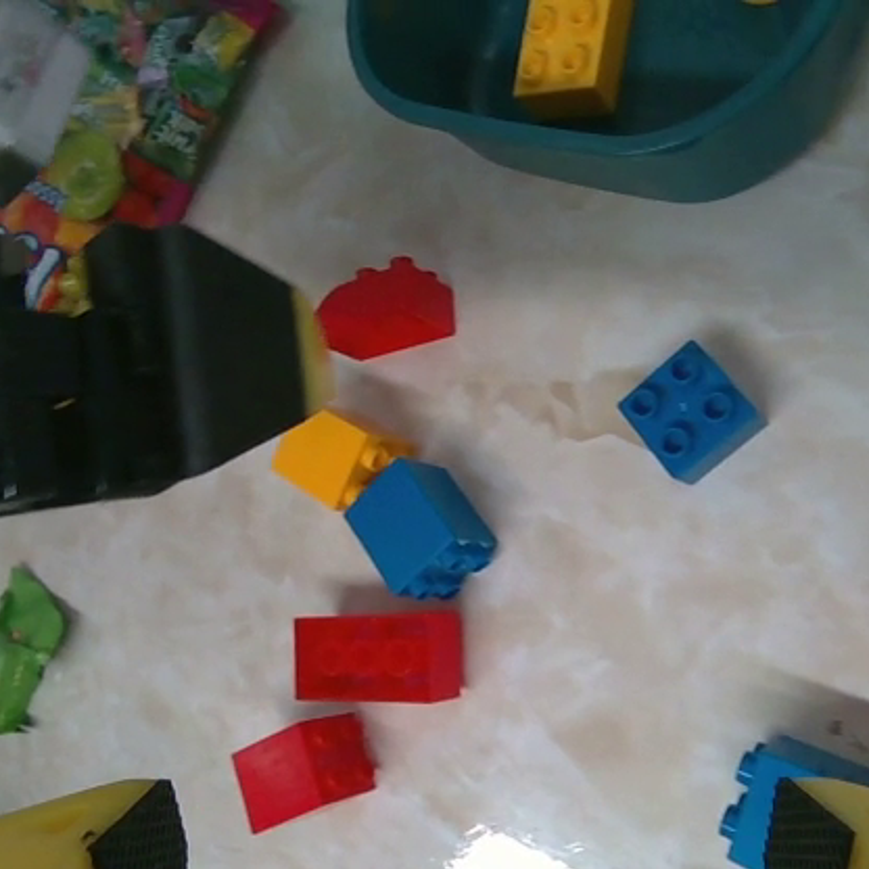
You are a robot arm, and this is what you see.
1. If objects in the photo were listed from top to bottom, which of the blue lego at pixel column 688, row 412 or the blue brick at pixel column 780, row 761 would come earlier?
the blue lego
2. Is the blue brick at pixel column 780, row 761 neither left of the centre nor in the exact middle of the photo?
yes
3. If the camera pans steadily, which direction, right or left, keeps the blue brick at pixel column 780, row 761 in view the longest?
right
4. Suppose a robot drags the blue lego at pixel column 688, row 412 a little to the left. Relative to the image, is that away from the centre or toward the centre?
toward the centre
